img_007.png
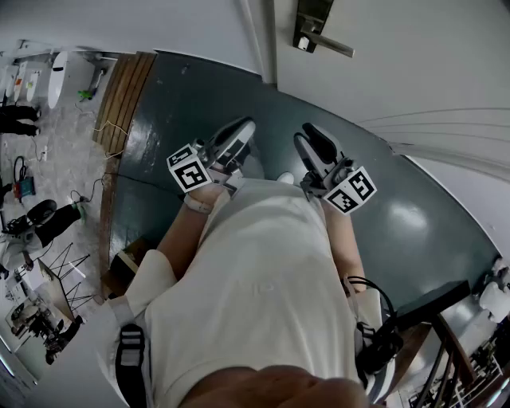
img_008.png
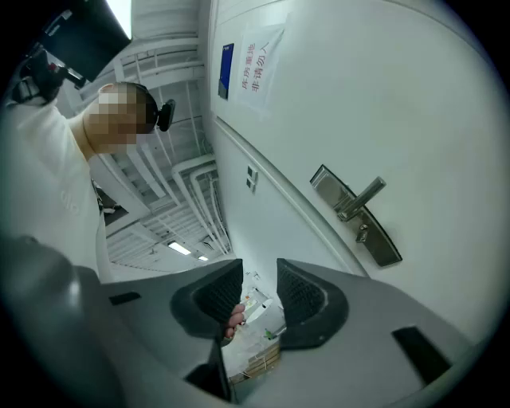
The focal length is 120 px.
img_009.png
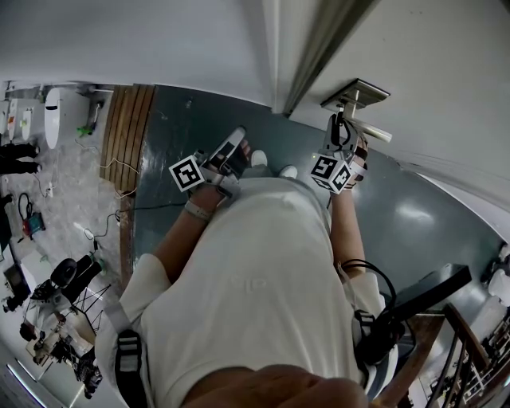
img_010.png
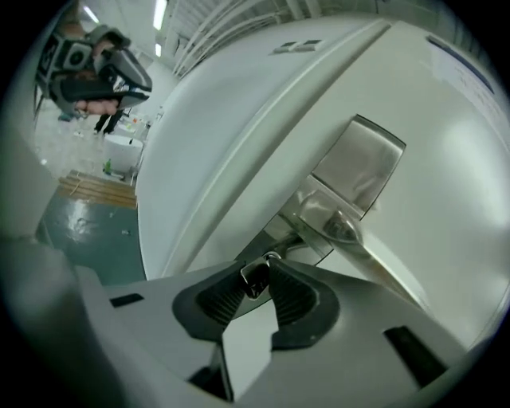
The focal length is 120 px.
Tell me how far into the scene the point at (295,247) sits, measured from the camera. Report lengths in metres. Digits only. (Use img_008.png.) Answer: 0.730
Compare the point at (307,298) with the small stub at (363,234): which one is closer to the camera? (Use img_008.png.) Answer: point at (307,298)
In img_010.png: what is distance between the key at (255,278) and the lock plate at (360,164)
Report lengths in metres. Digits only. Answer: 0.156
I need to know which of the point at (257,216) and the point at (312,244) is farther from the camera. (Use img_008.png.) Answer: point at (257,216)
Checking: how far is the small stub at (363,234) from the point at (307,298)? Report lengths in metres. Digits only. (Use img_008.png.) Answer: 0.383
